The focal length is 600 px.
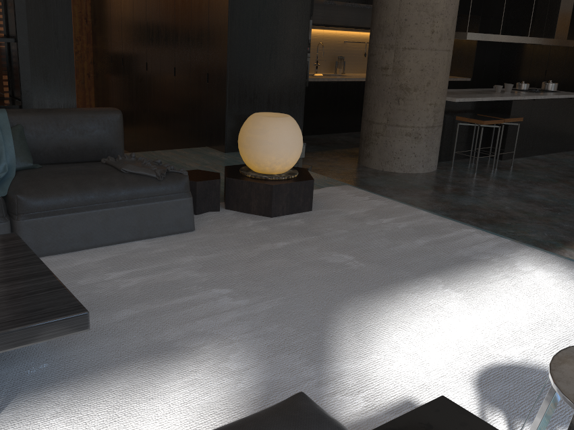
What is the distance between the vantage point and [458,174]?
7847 mm

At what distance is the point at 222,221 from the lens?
392cm

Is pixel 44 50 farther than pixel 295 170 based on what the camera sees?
Yes

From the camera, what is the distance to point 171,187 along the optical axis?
3.54m

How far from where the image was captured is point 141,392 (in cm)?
206

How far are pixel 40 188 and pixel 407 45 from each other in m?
5.37

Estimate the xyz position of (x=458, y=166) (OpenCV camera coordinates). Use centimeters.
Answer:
(242, -69, 840)

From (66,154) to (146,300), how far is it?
1.38m

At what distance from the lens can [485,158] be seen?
9.10 metres

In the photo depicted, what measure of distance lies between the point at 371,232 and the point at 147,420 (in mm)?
2253

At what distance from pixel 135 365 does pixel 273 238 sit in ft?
5.13

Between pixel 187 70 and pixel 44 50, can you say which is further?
pixel 187 70

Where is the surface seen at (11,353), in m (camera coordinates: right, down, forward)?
(-1.03, 0.52, 2.24)

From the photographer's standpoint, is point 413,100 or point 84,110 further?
point 413,100

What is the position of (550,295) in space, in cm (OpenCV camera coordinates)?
(135, 41, 306)

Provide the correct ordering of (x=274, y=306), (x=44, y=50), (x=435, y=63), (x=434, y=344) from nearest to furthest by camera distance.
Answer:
(x=434, y=344) < (x=274, y=306) < (x=44, y=50) < (x=435, y=63)

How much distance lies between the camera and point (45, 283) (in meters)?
2.13

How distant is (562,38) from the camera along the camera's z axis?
959 centimetres

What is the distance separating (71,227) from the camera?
3224mm

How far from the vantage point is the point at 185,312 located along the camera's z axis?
8.72 feet

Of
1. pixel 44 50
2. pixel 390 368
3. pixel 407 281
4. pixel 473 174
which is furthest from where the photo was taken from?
pixel 473 174

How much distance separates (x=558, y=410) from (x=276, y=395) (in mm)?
993

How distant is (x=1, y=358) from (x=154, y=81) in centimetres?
542
